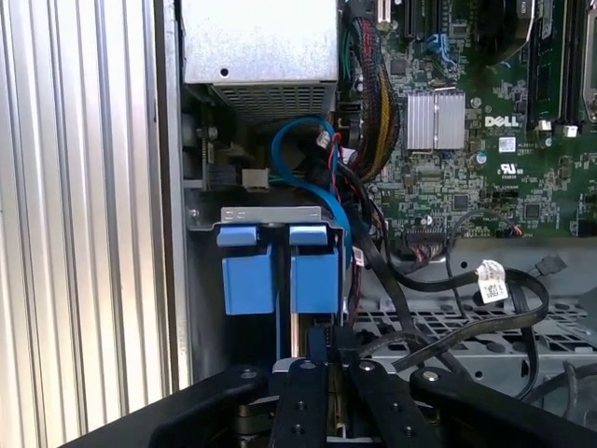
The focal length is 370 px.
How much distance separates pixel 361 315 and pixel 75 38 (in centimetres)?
33.4

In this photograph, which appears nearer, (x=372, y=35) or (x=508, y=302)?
(x=372, y=35)

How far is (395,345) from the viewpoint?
0.791 feet

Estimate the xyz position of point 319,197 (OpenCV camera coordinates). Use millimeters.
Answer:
(12, -18, 212)

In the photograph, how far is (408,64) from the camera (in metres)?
0.28

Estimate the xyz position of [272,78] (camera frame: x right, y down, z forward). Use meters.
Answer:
(-0.011, -0.060, 0.147)

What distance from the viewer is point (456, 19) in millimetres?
278

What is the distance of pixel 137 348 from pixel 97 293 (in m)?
0.06

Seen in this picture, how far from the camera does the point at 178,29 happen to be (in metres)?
0.15

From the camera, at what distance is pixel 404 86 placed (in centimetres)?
28.4

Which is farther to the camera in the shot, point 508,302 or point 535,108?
point 508,302

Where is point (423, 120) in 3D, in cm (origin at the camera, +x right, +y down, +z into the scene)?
(9.4, -8.2, 28.0)

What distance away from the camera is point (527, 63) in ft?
0.92

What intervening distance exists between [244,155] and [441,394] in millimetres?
162

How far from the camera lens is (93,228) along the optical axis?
1.066 feet

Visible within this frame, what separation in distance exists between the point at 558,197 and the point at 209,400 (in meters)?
0.31

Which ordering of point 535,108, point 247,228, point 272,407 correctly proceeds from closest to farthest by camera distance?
point 272,407 < point 247,228 < point 535,108

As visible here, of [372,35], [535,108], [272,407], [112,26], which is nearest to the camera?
[272,407]

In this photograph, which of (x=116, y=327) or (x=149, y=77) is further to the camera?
(x=116, y=327)

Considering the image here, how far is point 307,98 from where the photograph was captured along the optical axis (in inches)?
6.79

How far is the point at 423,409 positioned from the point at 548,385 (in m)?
0.16

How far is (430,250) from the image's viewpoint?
292 millimetres

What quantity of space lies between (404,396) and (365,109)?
169 mm
